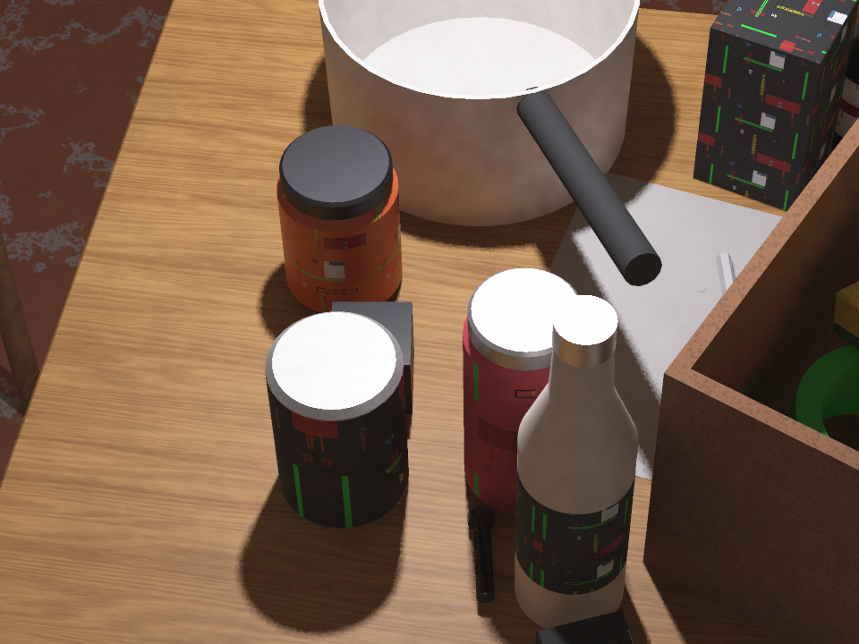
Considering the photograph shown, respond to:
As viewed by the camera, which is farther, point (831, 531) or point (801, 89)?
point (801, 89)

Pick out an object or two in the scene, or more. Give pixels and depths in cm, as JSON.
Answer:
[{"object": "jar", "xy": [339, 217], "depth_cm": 118.3}, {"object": "can", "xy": [338, 419], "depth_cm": 107.2}]

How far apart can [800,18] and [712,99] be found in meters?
0.07

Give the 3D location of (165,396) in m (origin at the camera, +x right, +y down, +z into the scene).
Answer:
(-0.157, 0.044, 1.217)

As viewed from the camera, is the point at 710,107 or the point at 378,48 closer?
the point at 710,107

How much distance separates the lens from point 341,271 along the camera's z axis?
1215mm

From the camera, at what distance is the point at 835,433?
118.6 cm

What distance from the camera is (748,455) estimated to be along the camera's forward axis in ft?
3.32

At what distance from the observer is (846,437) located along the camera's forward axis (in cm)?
118.4

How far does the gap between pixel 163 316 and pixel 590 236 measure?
0.27 m

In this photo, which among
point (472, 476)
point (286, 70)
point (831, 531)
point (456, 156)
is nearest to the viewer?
point (831, 531)

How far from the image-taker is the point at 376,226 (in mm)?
1197

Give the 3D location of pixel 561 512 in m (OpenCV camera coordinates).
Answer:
(0.066, 0.095, 1.021)

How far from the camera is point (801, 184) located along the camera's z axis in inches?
50.46

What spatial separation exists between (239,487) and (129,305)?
0.16 metres

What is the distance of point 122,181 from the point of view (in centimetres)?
133.0

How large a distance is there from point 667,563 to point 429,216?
11.65 inches

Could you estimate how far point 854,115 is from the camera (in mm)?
1302
